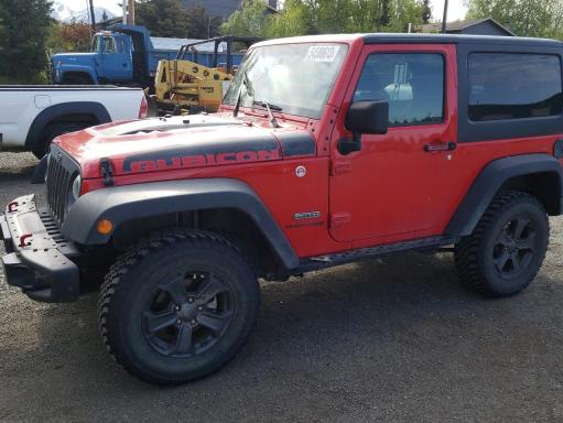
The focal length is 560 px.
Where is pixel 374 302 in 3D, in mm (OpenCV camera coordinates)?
(742, 729, 4460)

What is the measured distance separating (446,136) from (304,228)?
1278mm

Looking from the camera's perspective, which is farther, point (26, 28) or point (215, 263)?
point (26, 28)

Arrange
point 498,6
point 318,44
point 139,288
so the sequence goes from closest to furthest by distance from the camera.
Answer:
point 139,288
point 318,44
point 498,6

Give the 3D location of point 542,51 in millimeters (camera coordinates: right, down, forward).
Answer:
(2086, -1280, 4468)

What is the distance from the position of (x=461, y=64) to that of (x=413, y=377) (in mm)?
2230

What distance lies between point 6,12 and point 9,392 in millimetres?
31240

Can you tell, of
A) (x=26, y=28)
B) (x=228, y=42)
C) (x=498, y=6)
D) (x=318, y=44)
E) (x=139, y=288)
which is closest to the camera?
(x=139, y=288)

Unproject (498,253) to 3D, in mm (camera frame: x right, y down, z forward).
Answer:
(1761, 344, 4495)

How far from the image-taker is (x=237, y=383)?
326cm

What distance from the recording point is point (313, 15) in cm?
3687

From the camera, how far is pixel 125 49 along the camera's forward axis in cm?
1993

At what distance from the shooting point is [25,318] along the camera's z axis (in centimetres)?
404

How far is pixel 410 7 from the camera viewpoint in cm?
3712

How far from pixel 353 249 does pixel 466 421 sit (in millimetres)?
1344

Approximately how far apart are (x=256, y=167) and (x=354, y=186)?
72cm

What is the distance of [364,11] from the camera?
36.8 meters

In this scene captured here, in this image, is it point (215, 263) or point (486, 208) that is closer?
point (215, 263)

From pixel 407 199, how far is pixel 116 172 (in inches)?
78.2

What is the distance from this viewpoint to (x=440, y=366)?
137 inches

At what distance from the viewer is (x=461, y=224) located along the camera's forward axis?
163 inches

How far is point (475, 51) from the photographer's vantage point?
4103mm

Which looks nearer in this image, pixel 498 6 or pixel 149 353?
pixel 149 353
